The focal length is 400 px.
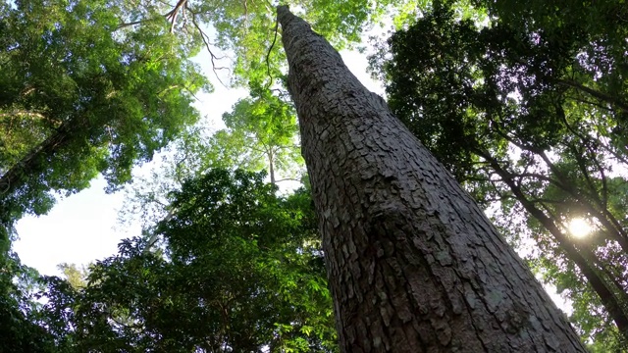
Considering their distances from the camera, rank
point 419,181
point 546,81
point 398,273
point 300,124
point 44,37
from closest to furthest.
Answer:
1. point 398,273
2. point 419,181
3. point 300,124
4. point 546,81
5. point 44,37

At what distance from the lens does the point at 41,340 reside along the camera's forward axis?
5777mm

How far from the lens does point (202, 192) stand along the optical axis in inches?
308

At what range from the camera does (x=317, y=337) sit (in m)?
7.55

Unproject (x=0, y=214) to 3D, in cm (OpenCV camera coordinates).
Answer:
(-781, 94, 986)

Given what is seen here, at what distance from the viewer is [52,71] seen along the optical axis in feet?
33.2

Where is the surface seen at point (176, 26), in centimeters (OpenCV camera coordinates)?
(-568, -616, 1631)

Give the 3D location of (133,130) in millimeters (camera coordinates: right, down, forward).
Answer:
(-5549, -1406, 12203)

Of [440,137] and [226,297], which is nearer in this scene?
[226,297]

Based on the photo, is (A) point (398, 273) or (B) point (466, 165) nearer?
(A) point (398, 273)

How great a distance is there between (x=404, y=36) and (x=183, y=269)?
7.48m

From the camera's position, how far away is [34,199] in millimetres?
12031

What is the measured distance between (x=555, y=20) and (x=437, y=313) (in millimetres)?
6878

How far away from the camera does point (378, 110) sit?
7.14 feet

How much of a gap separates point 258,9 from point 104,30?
5656mm

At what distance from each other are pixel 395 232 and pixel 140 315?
5.52 metres

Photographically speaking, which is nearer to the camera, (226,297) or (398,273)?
(398,273)

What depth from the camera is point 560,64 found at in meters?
8.47

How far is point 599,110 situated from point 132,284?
12.2 m

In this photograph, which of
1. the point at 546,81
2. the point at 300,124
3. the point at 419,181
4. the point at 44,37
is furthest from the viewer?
the point at 44,37

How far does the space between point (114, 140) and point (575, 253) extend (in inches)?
518

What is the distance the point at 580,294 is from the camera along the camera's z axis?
1425 cm

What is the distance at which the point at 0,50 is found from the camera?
10125 mm
